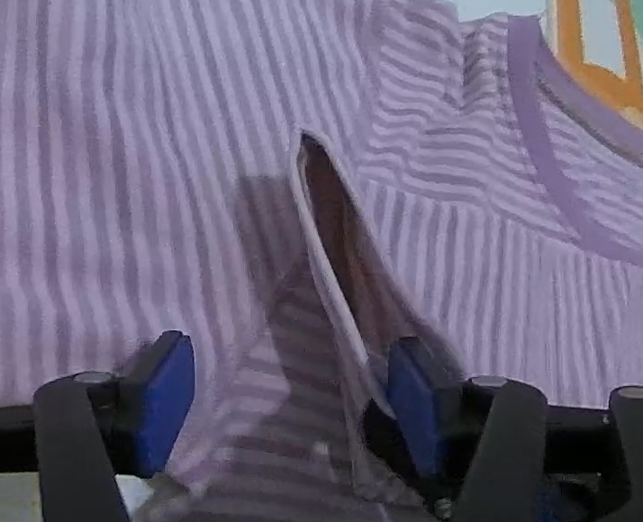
> What distance separates point 237,12 from the camera in cm? Just the number.
22.7
> Roughly how far is point 237,12 from point 294,43 in the actual scene in cm? Just the number.
2.4
> Determine the distance from point 627,317 to point 115,407. (in cm) Just the number.
25.3
> For the log: distance between point 272,395 and point 230,389 in cm? Just the number.
1.2
